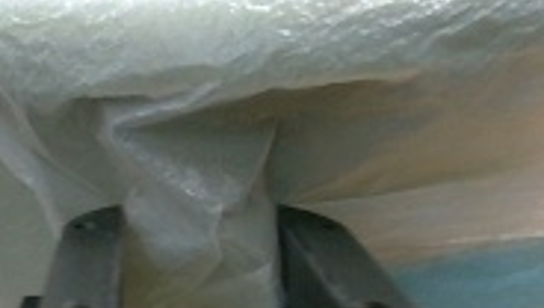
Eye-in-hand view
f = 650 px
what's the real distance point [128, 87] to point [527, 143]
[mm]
60
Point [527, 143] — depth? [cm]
10.5
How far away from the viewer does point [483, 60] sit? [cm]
9.3
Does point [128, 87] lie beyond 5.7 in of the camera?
no
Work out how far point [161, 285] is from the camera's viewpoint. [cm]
9.3
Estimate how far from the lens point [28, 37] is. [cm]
8.4
